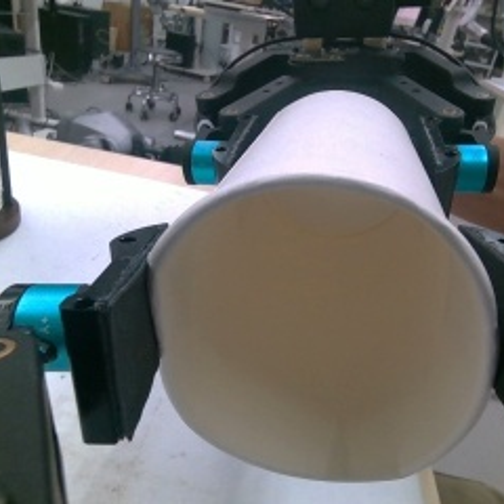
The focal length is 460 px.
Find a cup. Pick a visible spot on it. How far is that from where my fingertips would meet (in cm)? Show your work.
Where the fingertips would meet: pixel (310, 282), depth ≈ 11.4 cm
Cup: pixel (322, 393), depth ≈ 9.8 cm
Ahead = object depth - fingertip depth = 9.8 - 11.4 = -1.6 cm
Right of the fingertips ≈ 0.1 cm
Down from the fingertips ≈ 2.3 cm
Straight-line distance = √(ahead² + right² + down²) = √((-1.6)² + 0.1² + 2.3²) = 2.8 cm
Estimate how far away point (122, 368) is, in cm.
7.6
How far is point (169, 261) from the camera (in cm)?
8.6
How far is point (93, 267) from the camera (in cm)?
35.2
